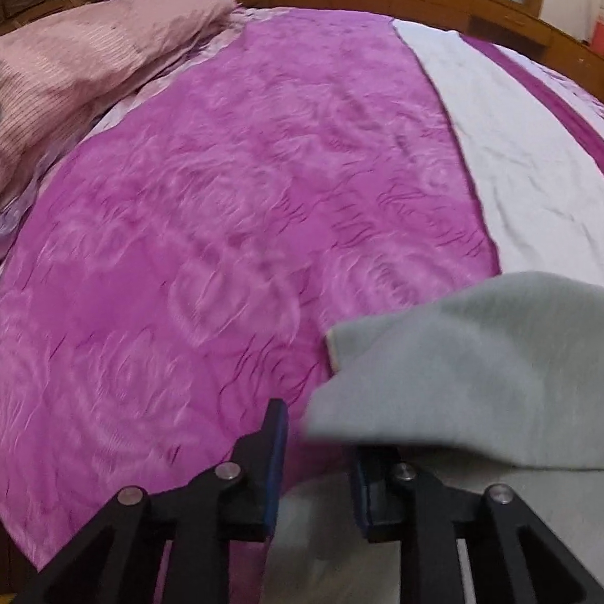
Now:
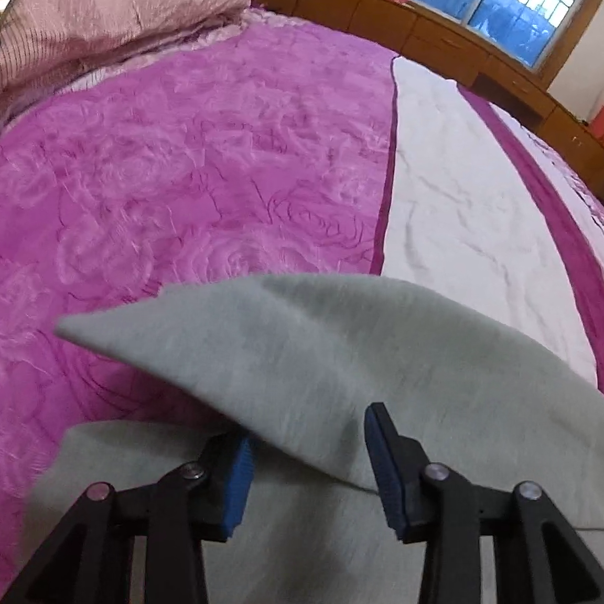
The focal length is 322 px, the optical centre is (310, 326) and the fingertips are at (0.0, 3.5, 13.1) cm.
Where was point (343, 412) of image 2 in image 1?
[526, 410]
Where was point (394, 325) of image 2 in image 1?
[540, 318]
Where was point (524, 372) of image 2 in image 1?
out of view
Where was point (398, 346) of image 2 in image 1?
[545, 334]
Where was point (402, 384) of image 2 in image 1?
[551, 367]
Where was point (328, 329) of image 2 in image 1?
[498, 336]
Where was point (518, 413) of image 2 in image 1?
out of view
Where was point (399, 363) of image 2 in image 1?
[547, 349]
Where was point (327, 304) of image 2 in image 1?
[492, 313]
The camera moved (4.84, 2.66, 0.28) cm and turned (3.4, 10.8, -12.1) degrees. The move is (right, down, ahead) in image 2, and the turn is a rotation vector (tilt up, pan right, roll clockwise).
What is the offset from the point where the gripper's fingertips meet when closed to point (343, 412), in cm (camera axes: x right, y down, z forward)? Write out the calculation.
Same point in image 1: (526, 410)
Lens distortion: too large to triangulate
Depth ≈ 12.9 cm
Right of the camera = (x - centre x) · depth / focal length = (343 - 310) · 12.9 / 322 = 1.3 cm
Down from the camera = (y - centre y) · depth / focal length = (412 - 326) · 12.9 / 322 = 3.4 cm
Offset = (right, down, depth) - fingertips = (1.3, 3.4, 12.9) - (0.0, 3.5, 13.1) = (1.3, -0.1, -0.2) cm
Is that point where the fingertips would close? yes
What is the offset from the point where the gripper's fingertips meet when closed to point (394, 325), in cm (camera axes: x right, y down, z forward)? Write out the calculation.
Same point in image 1: (540, 318)
Lens distortion: too large to triangulate
Depth ≈ 15.0 cm
Right of the camera = (x - centre x) · depth / focal length = (394 - 310) · 15.0 / 322 = 3.9 cm
Down from the camera = (y - centre y) · depth / focal length = (325 - 326) · 15.0 / 322 = 0.0 cm
Offset = (right, down, depth) - fingertips = (3.9, 0.0, 15.0) - (0.0, 3.5, 13.1) = (3.9, -3.5, 1.9) cm
Is that point where the fingertips would close? no
